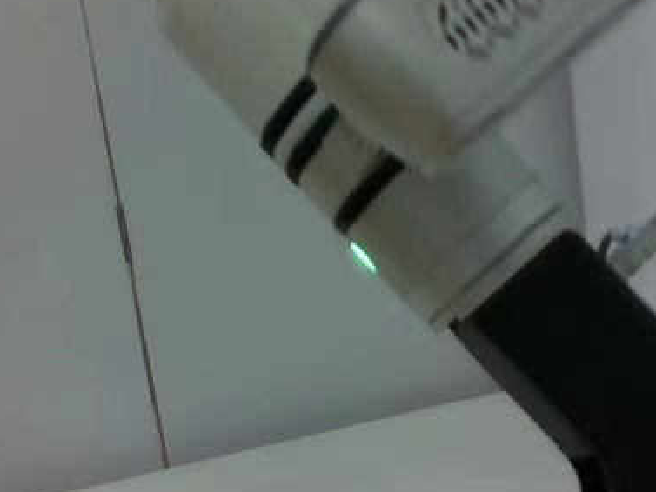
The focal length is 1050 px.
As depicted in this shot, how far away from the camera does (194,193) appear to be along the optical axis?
80.9 cm

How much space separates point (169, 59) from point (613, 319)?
52.8cm

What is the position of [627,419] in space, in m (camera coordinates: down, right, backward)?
(0.054, 0.092, -0.332)

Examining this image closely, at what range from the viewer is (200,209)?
2.665ft

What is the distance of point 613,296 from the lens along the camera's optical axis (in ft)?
1.085

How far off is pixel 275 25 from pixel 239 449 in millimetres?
571

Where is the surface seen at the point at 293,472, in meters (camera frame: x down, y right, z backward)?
(0.171, -0.026, -0.786)

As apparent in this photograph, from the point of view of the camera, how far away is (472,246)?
0.333m

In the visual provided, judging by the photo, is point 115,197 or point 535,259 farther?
point 115,197

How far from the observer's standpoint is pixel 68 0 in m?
0.762

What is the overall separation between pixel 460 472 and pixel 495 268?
1.468 ft

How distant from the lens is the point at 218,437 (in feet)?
2.768

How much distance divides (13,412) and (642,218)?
1.640 feet

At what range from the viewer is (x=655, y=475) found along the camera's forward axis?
1.091ft

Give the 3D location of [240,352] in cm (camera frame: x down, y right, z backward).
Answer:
(8.5, -7.0, -83.9)

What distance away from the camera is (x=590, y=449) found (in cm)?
33.4

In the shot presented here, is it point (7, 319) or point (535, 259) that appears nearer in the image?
point (535, 259)

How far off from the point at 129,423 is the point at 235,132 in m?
0.243

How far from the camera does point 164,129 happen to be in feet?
2.609

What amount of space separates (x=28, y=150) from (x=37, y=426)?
212 mm
